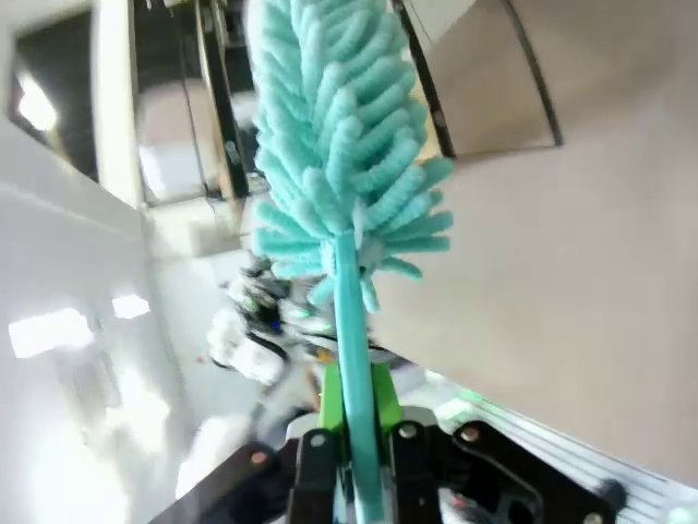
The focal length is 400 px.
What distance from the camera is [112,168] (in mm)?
5164

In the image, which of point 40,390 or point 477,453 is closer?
point 477,453

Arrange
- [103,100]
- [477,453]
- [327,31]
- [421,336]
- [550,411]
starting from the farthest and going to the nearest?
1. [103,100]
2. [421,336]
3. [550,411]
4. [327,31]
5. [477,453]

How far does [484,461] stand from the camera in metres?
0.088

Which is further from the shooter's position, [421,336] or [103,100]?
[103,100]

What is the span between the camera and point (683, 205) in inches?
9.77

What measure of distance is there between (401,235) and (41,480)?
2461 millimetres

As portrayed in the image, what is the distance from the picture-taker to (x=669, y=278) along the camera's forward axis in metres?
0.278

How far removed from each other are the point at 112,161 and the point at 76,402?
4248 millimetres

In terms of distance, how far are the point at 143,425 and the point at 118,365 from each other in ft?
2.467

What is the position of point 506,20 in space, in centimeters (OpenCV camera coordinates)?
(18.8, -29.6, 37.4)

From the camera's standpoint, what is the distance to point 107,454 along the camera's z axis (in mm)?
2458

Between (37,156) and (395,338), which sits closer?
(395,338)

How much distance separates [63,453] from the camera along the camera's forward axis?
5.925ft

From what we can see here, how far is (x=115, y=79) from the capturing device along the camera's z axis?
191.84 inches

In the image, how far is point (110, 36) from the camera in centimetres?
464.0

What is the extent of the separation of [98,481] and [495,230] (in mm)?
3016

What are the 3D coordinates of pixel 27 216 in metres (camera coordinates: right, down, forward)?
(-2.238, -0.364, 2.062)

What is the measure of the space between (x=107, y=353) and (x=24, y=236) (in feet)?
5.069

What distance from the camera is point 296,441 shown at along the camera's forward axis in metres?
0.103

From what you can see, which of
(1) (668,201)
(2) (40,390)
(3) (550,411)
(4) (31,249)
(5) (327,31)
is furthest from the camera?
(4) (31,249)

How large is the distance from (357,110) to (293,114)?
2.7cm

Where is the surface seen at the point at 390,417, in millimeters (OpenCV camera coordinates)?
(13, 44, 110)
